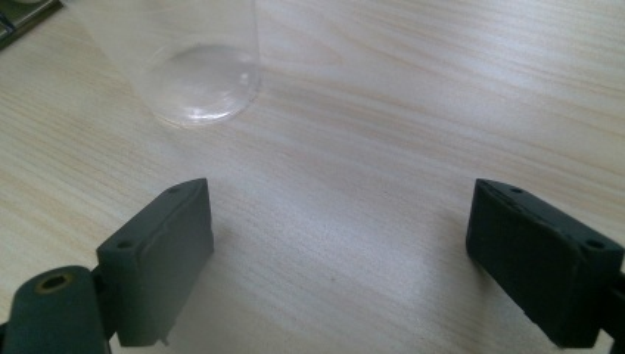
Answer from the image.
Question: Tell which is farther away: the surface at (208,220) or the cup near (196,67).
Answer: The cup near (196,67)

Question: Estimate the camera's range to the surface at (248,174).
Answer: Approximately 4.6 inches

Question: Find the distance between the cup near (196,67) and the surface at (248,174).
Answer: Approximately 1.6 inches

Question: Does the surface at (95,55) appear deeper in the image than the surface at (196,160)?
Answer: Yes

Question: What's the camera depth reading for the surface at (575,201)?
Answer: Approximately 4.4 inches

